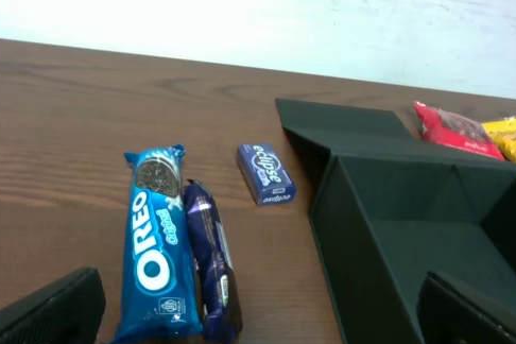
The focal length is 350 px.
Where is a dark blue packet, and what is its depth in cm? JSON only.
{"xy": [221, 308], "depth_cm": 22.3}
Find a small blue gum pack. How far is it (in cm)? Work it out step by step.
Location: (269, 181)
Opposite edges: (246, 181), (282, 165)
Span in pixels = √((282 − 246)² + (181 − 165)²) = 39 px
Physical span ≈ 4.1 cm
Depth = focal length × physical span ÷ span in pixels = 350 × 4.1 ÷ 39 = 36.8 cm
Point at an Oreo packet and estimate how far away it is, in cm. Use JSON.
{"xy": [160, 315], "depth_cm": 20.9}
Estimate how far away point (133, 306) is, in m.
0.213
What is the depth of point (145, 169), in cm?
29.5
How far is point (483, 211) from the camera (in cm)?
36.3
